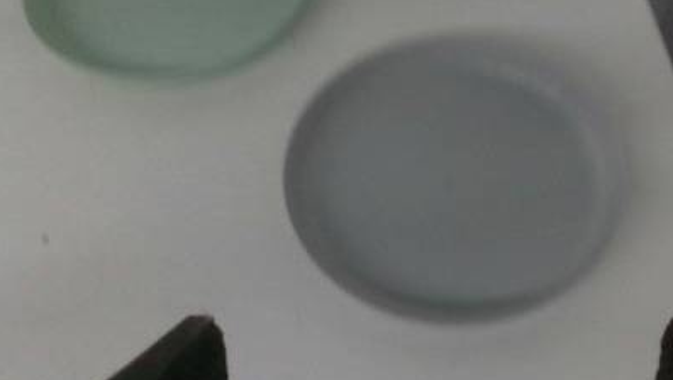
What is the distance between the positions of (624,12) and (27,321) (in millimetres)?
398

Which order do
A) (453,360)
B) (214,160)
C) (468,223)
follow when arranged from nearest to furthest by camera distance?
(453,360)
(468,223)
(214,160)

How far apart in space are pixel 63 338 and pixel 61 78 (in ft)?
0.563

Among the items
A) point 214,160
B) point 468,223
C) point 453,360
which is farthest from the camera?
point 214,160

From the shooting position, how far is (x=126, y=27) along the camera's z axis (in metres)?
0.510

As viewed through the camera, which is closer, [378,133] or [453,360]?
[453,360]

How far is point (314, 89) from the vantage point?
47.5cm

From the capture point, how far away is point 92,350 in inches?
15.87

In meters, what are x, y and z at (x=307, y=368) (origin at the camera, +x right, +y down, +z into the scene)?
(-0.014, 0.089, 0.388)

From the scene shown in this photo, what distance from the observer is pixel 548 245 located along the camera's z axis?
40.5 cm

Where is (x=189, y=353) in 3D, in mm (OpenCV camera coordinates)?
(-19, 21, 102)

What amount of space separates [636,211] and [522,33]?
0.141 metres

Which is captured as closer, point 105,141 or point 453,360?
point 453,360

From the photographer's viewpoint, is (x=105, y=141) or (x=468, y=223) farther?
(x=105, y=141)

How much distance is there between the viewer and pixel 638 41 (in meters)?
0.472

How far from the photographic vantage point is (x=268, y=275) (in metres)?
0.414

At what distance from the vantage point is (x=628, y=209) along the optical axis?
41.2cm

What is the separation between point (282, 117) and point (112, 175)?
0.103 meters

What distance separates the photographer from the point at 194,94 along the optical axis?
480 mm

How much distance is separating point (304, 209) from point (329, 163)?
0.111 feet

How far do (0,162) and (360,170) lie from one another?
0.209 m

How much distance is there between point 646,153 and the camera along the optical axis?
0.429 meters

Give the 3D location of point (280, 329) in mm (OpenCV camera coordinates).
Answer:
(-28, 72, 398)
